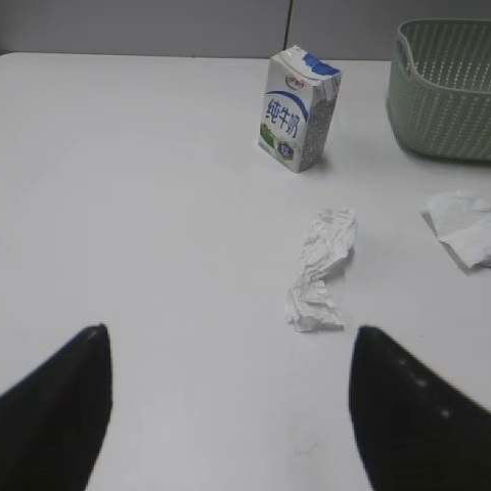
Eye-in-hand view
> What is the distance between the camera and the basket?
47.0 centimeters
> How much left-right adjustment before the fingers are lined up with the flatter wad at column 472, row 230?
22.5 centimeters to the right
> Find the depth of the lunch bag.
not in view
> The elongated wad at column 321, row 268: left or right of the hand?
right
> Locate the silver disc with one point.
not in the image
